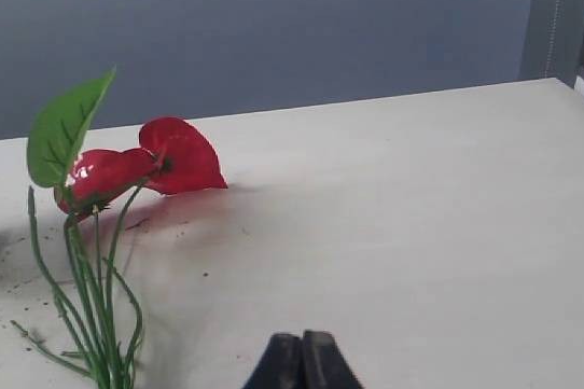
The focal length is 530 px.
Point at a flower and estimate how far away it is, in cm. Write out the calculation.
Location: (190, 165)
Edges: (177, 118), (186, 190)
Size in the image = sqrt((186 - 177)^2 + (190 - 118)^2) = 73 px
Actual size ≈ 7.4 cm
Distance = focal length * actual size / size in the image = 530 * 7.4 / 73 = 53.7 cm
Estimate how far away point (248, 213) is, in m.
0.518
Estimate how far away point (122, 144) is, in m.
0.672
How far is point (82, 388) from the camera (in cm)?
36.1
